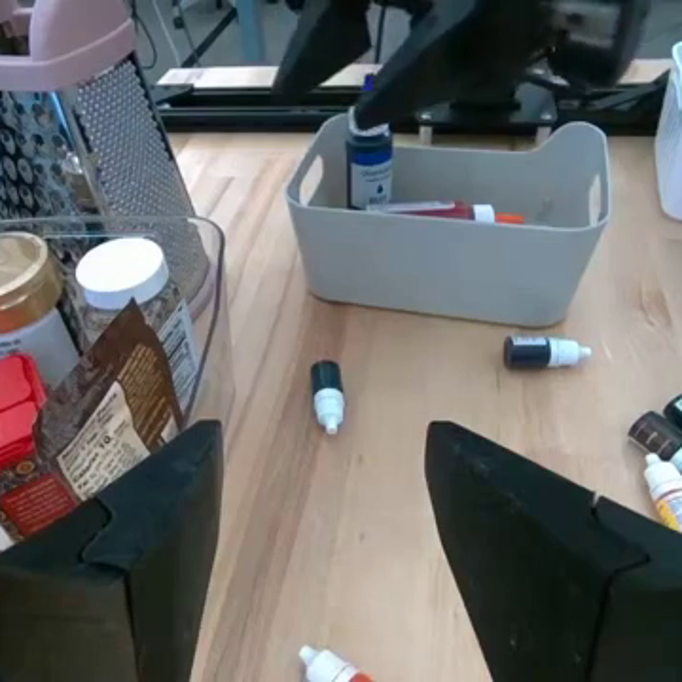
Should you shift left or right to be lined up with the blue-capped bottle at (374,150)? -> right
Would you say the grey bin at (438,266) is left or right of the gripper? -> right
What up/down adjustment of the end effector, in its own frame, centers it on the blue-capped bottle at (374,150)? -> up 3.8 centimeters
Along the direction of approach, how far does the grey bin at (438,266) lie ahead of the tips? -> 27.4 centimeters
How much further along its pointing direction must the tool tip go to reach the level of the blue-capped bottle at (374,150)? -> 36.3 centimeters
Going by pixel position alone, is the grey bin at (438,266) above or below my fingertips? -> above
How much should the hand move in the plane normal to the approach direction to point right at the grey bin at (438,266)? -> right 9.1 centimeters / down 2.6 centimeters
